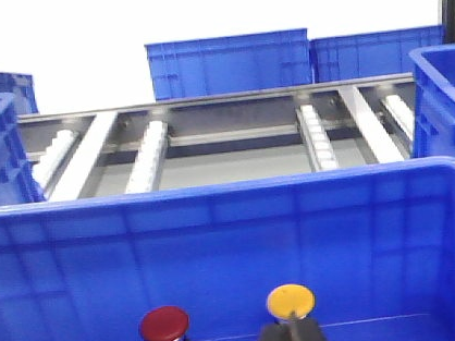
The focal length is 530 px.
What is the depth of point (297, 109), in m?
1.106
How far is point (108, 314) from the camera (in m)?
0.483
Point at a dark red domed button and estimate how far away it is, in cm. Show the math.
Pixel: (165, 325)
Edge pixels: (140, 325), (188, 325)
Apparent size = 188 - 140 = 48 px
True size ≈ 3.8 cm
Distance = focal length · true size / apparent size = 530 · 3.8 / 48 = 42.0 cm
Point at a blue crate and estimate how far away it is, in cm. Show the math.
Pixel: (257, 61)
Edge pixels: (151, 72), (308, 56)
Apparent size = √((308 - 151)² + (72 - 56)²) = 158 px
True size ≈ 42.4 cm
Distance = focal length · true size / apparent size = 530 · 42.4 / 158 = 142.2 cm
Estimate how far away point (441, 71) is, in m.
0.736
